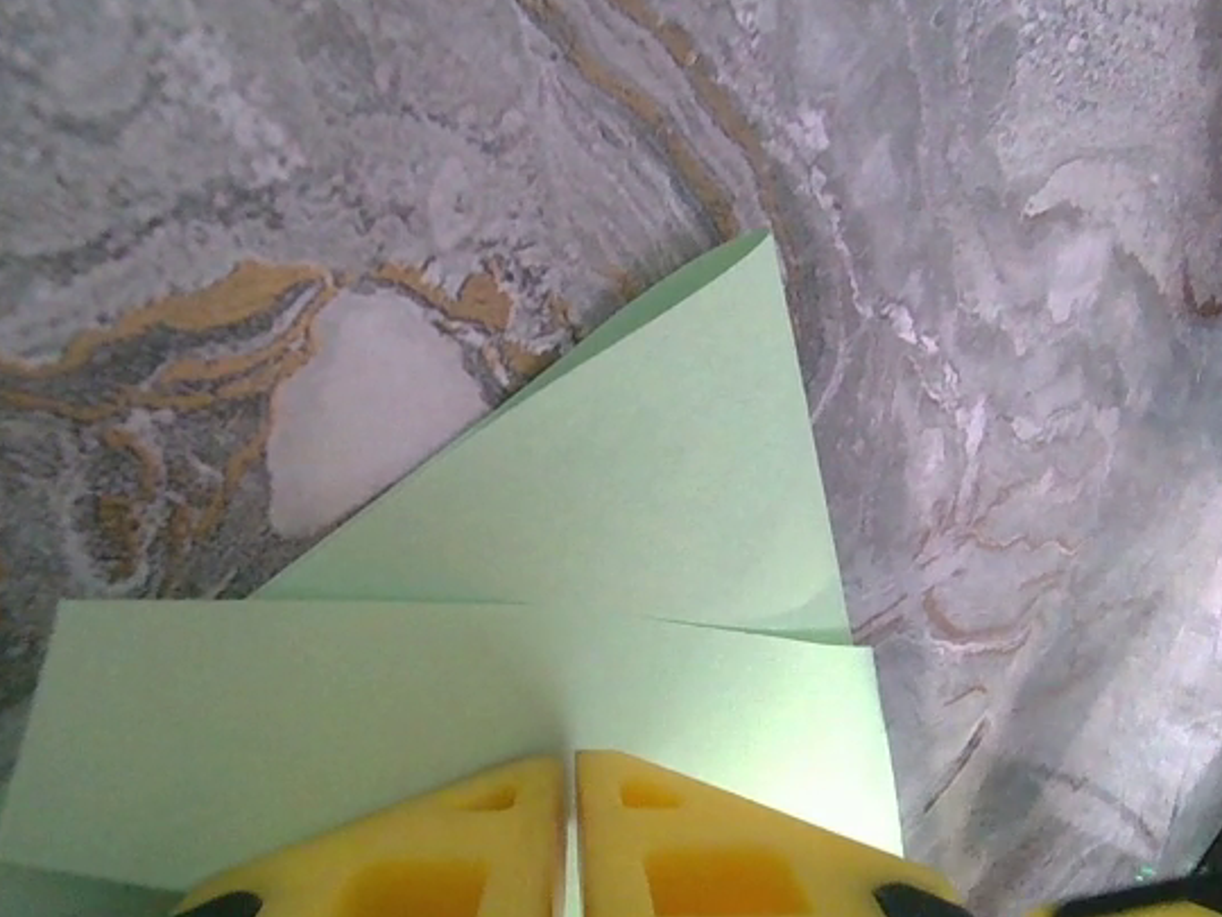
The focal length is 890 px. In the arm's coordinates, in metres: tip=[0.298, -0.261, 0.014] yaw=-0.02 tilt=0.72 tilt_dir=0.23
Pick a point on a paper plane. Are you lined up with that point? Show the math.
Paper plane: at (560, 603)
Spot straight below the gripper: (552, 794)
Gap right in the image ≈ -0.001 m
Gap up in the image ≈ 0.023 m
Image right, in the arm's axes = (cos(yaw), sin(yaw)) = (cos(-0.02), sin(-0.02)) = (1.000, -0.020)
Image up, in the arm's axes = (-sin(yaw), cos(yaw)) = (0.020, 1.000)
Move = gap right * image right + gap up * image up = -0.001 * (1.000, -0.020) + 0.023 * (0.020, 1.000) = (-0.001, 0.023) m
New position = tip + move = (0.298, -0.261) + (-0.001, 0.023) = (0.297, -0.238) m
Length of the move = sqrt((-0.001)^2 + 0.023^2) = 0.023 m
Lined up (within 0.02 m)? 0.023 >= 0.02, so no
